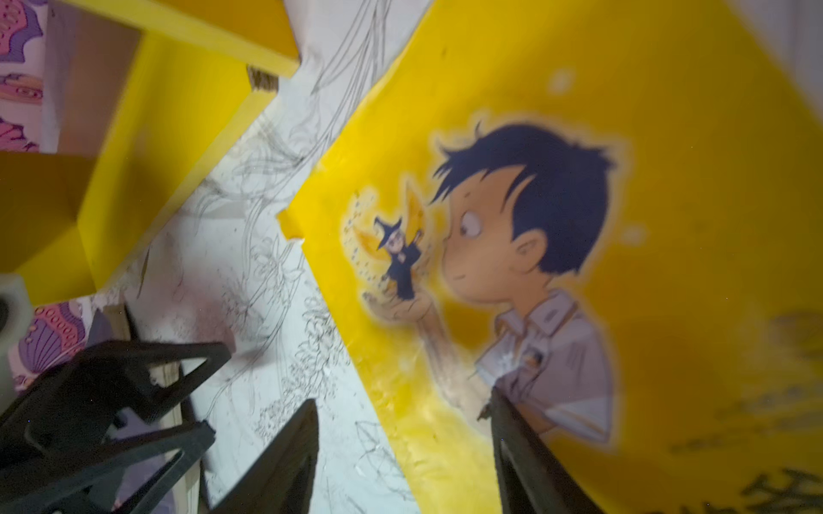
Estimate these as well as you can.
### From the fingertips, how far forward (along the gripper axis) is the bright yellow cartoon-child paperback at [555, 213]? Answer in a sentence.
Along the tool axis, the bright yellow cartoon-child paperback at [555, 213] sits beyond the tool tip by 0.9 centimetres.

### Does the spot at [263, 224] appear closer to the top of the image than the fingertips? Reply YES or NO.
YES.

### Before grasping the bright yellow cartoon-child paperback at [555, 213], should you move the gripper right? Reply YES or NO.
YES.

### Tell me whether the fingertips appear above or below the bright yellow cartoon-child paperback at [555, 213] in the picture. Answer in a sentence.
The fingertips appear below the bright yellow cartoon-child paperback at [555, 213] in the picture.

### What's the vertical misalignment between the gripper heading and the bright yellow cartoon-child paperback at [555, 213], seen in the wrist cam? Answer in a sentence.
To line the gripper up with the bright yellow cartoon-child paperback at [555, 213] in its own frame, it must move 6.2 centimetres up.

